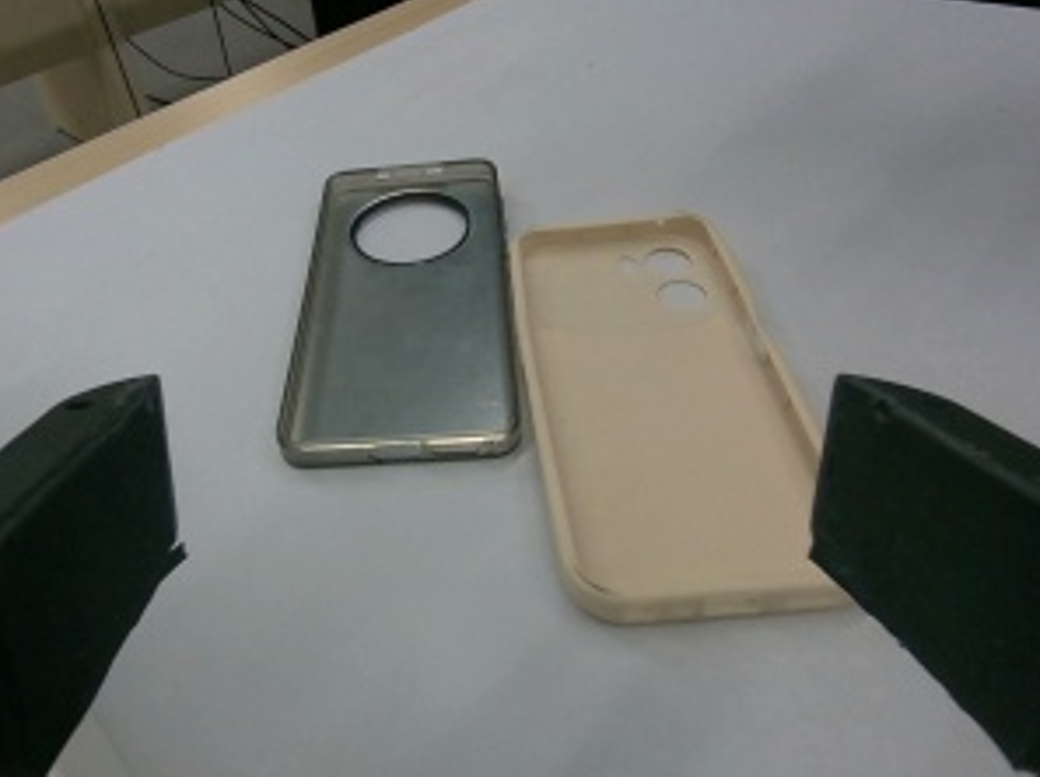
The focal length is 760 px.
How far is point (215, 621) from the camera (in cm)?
21.2
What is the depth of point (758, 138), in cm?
37.2
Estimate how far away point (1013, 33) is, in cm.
42.3
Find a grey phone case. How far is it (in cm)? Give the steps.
Pixel: (400, 383)
Endpoints: (303, 318), (509, 306)
Apparent span = √((509 − 303)² + (318 − 306)²) = 206 px
Physical span ≈ 8.1 cm
Distance from the camera = focal length × physical span / apparent span = 760 × 8.1 / 206 = 29.9 cm
